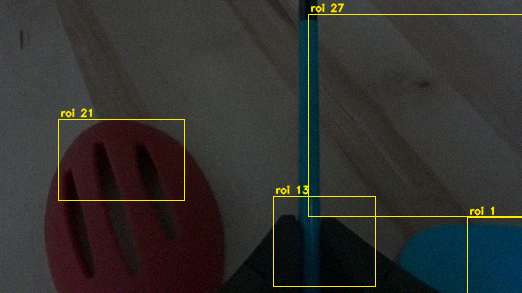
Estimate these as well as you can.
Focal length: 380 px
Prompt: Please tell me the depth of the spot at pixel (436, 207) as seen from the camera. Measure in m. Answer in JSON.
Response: {"estimate_m": 0.125}

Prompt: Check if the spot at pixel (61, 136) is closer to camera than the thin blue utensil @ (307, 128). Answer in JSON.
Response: {"estimate": false}

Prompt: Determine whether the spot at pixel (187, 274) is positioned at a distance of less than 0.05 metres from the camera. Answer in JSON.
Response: {"estimate": false}

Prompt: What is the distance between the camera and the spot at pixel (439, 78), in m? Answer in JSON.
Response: {"estimate_m": 0.154}

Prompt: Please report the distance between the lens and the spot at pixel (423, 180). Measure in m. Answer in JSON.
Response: {"estimate_m": 0.131}

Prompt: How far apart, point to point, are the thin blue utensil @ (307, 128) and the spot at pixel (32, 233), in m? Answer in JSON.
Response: {"estimate_m": 0.098}

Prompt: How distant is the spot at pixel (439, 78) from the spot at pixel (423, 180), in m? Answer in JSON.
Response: {"estimate_m": 0.049}

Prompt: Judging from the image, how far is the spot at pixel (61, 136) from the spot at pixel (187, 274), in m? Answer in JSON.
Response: {"estimate_m": 0.077}

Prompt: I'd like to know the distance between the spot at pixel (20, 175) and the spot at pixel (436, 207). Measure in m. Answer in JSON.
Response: {"estimate_m": 0.147}

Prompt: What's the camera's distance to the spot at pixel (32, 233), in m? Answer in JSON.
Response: {"estimate_m": 0.127}

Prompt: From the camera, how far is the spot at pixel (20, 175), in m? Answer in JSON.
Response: {"estimate_m": 0.139}

